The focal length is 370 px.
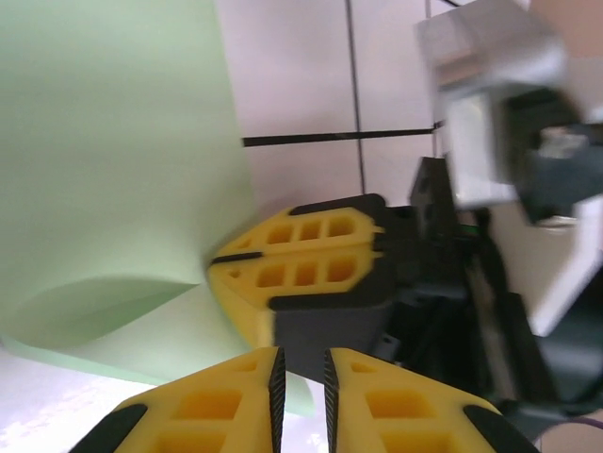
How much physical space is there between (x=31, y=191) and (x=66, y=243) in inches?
0.69

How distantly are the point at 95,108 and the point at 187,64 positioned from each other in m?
0.04

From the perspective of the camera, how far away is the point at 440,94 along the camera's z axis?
0.263ft

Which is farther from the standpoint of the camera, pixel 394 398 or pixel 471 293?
pixel 471 293

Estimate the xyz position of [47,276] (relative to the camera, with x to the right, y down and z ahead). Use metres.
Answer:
(-0.074, 0.014, 0.108)

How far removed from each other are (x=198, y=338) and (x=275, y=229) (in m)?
0.05

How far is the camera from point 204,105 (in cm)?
14.3

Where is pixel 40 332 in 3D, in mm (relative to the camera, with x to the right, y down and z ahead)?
(-76, 30, 108)

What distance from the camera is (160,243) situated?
13.3 cm

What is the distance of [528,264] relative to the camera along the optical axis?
0.11 meters

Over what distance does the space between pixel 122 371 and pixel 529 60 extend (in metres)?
0.14

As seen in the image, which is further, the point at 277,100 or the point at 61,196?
the point at 277,100

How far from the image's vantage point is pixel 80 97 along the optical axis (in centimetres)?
11.2

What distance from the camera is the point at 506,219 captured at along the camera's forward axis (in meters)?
0.12

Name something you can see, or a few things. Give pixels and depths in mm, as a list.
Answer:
- paper (113, 171): 120 mm

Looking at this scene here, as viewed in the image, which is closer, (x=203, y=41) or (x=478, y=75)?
(x=478, y=75)

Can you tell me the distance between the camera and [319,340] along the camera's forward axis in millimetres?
121

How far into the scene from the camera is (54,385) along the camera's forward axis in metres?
0.11
